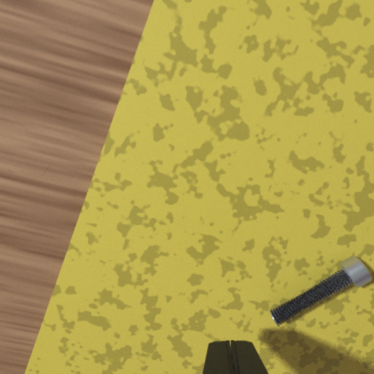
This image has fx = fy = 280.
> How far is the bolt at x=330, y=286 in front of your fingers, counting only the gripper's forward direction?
~0.021 meters
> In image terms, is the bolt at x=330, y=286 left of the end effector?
No
